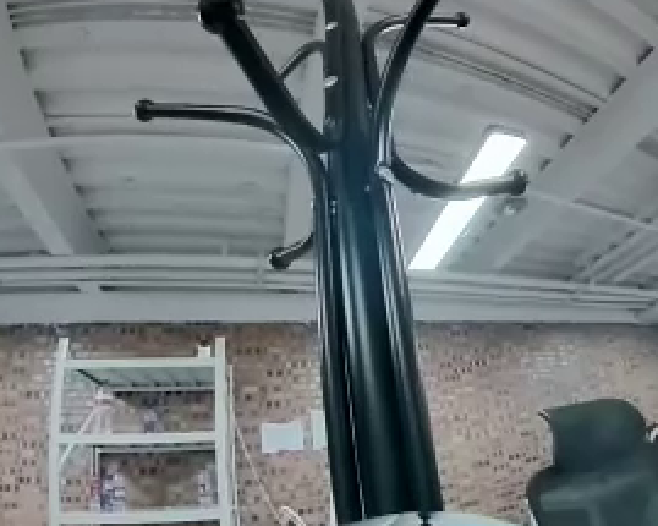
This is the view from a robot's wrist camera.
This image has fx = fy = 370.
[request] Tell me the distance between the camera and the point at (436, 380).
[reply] about 3.00 meters
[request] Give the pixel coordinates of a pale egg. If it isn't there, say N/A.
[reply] N/A
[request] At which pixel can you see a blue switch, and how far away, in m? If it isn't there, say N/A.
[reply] N/A
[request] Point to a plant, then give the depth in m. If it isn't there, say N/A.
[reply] N/A
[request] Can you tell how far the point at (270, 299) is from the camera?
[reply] about 3.08 meters
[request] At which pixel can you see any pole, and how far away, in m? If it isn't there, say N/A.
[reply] (370, 351), 0.17 meters
